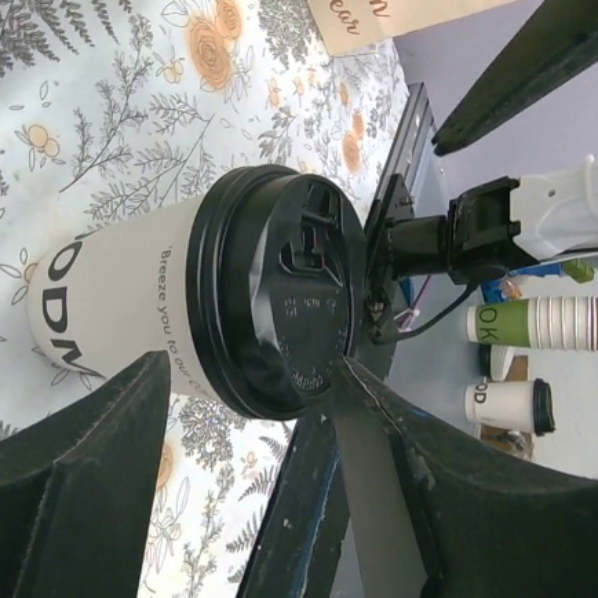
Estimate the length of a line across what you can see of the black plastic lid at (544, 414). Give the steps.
True size ≈ 7.7 cm
Edge pixels: (544, 382), (544, 433)
Size in the image = 433 − 382 = 51 px
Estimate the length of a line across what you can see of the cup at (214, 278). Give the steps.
True size ≈ 12.2 cm
Edge pixels: (71, 240), (360, 317)
Size in the image = √((360 − 71)² + (317 − 240)²) = 299 px
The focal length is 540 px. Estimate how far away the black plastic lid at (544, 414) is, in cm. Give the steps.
Depth = focal length × true size ÷ size in the image = 540 × 7.7 ÷ 51 = 81.5 cm
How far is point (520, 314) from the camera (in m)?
0.859
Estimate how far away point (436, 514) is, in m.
0.064
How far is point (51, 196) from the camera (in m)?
0.239
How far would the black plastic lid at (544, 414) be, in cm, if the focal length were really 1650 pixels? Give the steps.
Depth = focal length × true size ÷ size in the image = 1650 × 7.7 ÷ 51 = 249.1 cm
